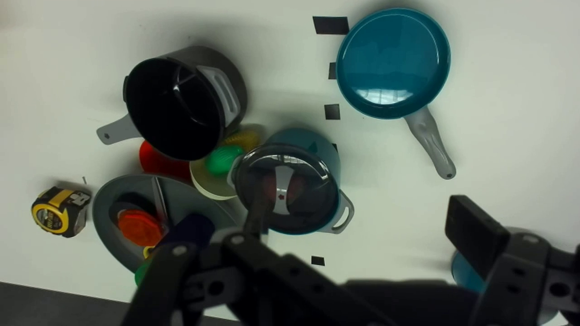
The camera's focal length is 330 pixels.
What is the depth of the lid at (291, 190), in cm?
37.4
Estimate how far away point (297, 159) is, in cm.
34.0
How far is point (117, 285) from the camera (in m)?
0.641
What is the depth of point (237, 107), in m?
0.325
